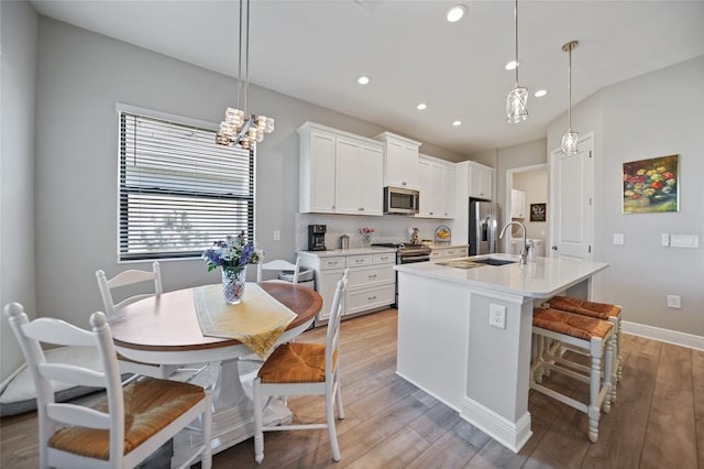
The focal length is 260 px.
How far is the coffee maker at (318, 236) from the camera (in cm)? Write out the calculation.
Edge pixels: (316, 224), (316, 251)
Physical span ≈ 37.0 cm
Span in pixels = 251 − 224 = 27 px
Depth = focal length × physical span ÷ span in pixels = 260 × 37.0 ÷ 27 = 356.3 cm
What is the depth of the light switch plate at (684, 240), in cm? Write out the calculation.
Edge pixels: (669, 241), (699, 241)
Physical span ≈ 30.8 cm
Span in pixels = 699 − 669 = 30 px
Depth = focal length × physical span ÷ span in pixels = 260 × 30.8 ÷ 30 = 266.9 cm
